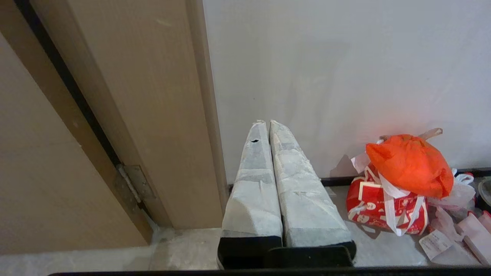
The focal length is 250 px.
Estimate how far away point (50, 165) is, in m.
0.54
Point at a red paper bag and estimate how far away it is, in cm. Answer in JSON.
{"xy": [367, 198], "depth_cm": 74.6}
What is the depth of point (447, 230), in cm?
77.8
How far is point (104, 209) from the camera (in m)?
0.66
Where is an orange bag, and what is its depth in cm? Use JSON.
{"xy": [406, 159], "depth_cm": 68.2}
